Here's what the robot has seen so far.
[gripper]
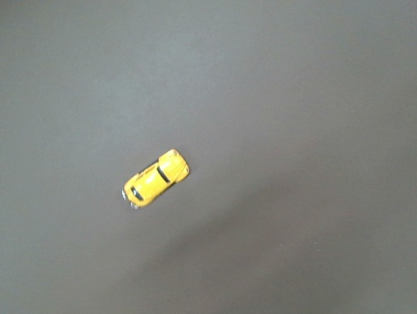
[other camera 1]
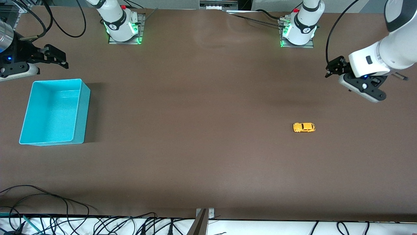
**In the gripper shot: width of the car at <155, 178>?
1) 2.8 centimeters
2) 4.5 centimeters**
2)

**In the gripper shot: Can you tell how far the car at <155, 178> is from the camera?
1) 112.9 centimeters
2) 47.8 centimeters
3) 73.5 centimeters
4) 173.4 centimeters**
2)

